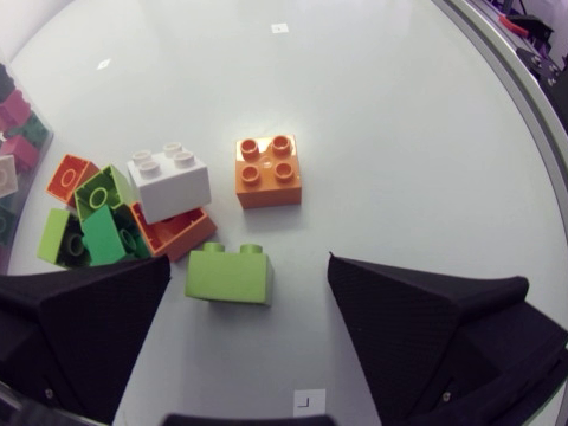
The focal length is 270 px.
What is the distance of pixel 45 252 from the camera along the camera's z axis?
102 millimetres

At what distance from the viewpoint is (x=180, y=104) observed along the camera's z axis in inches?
6.90

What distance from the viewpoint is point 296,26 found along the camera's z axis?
209mm

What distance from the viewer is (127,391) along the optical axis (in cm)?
10.5

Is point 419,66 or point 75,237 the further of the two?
point 419,66

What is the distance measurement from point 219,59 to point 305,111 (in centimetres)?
9.5

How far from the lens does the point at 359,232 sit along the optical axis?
13.5 cm

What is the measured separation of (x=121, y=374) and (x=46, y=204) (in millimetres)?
171

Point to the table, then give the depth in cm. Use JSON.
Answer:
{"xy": [414, 141], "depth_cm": 15.5}

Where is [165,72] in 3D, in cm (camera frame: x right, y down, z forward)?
(-10.1, -12.2, 19.3)

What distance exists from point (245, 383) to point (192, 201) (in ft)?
0.298

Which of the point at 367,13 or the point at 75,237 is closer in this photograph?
the point at 75,237

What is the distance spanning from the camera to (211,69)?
0.619 feet

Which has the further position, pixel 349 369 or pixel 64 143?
pixel 64 143

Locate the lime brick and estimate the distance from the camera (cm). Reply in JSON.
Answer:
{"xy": [230, 275], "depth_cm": 9.8}

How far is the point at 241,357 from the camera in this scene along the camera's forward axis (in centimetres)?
11.5

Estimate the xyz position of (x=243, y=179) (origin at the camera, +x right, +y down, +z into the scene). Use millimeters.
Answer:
(-19, -16, 123)

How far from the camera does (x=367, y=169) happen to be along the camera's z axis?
5.85 inches

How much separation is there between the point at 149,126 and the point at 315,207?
0.131 metres

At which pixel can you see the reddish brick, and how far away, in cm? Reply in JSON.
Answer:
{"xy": [176, 231], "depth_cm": 12.1}
